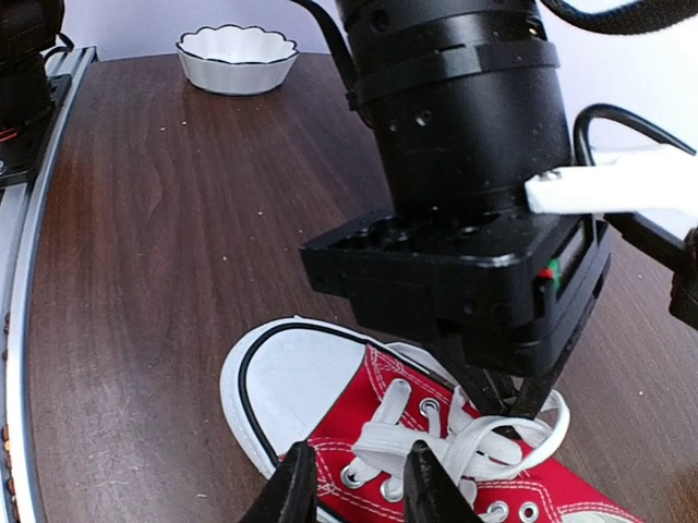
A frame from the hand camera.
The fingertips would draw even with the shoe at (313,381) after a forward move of 5.1 centimeters.
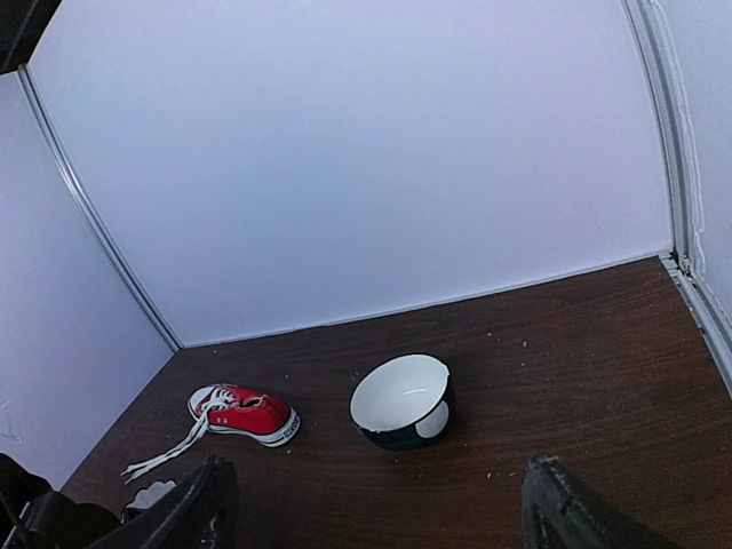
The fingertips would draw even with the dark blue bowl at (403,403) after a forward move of 26.6 centimeters.
